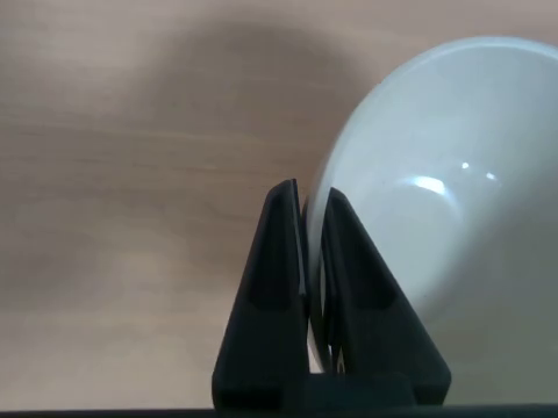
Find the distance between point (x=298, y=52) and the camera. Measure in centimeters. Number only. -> 25.2
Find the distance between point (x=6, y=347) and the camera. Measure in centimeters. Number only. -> 17.1
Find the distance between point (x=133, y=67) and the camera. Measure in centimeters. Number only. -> 21.7
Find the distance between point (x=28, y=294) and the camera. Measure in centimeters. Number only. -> 17.8
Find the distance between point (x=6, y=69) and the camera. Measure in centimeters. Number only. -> 19.7
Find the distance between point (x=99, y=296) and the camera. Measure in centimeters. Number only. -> 18.7
